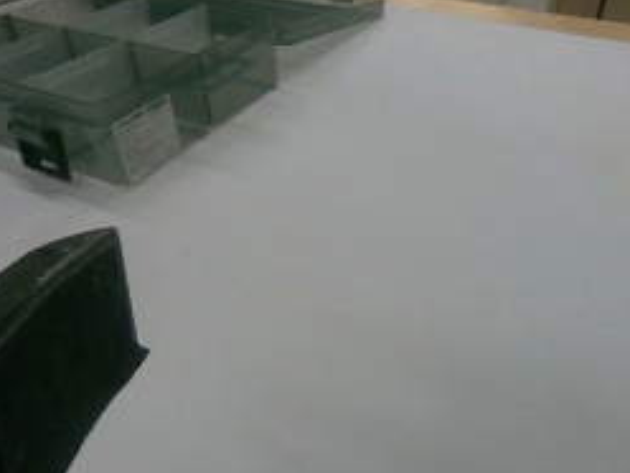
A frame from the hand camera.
[request] From this vantage point, how far off is the box at <207, 92>?
[reply] 28.5 centimetres
[request] Work out how far the spot at <313, 52> is from the camera's viewpoint.
[reply] 38.2 centimetres
[request] Which of the two, the spot at <13, 34> or the spot at <184, 105>, is further from the camera?
[reply] The spot at <13, 34>
[request] What's the range from the camera to the spot at <270, 202>?
[reply] 24.8 centimetres
[request] depth from camera for the spot at <392, 174>
[reply] 25.8 centimetres
